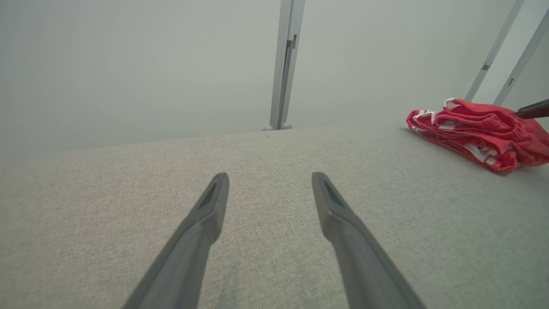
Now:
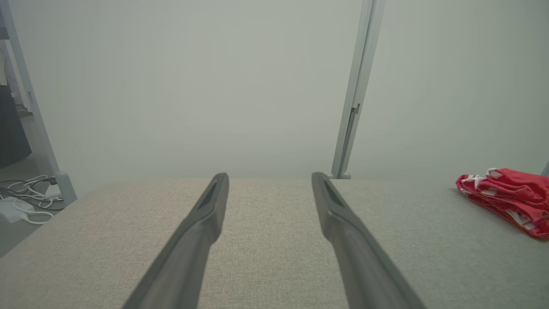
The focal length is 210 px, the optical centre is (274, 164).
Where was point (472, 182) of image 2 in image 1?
[427, 116]
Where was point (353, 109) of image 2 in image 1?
[289, 42]
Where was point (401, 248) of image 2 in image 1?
[374, 216]
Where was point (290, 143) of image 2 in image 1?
[213, 89]
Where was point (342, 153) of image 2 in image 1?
[280, 100]
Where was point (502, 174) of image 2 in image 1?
[461, 104]
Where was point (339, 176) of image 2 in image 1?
[279, 127]
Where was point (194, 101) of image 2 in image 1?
[47, 30]
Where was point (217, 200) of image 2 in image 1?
on the gripper
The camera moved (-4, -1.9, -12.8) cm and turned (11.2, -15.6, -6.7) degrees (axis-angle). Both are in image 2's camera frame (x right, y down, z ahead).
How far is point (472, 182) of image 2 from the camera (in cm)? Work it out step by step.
Match in image 1: (427, 116)
Lens distortion: too large to triangulate
Depth by eye ≈ 40.7 cm
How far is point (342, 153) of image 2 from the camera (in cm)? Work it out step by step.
Match in image 1: (280, 100)
Lens distortion: small
With the camera's turn undone = (280, 100) rotated by (-11.2, 15.6, 6.7) degrees = (343, 145)
Parallax in y = 145 − 153 = -8 px, too small to triangulate
Depth by eye ≈ 77.3 cm
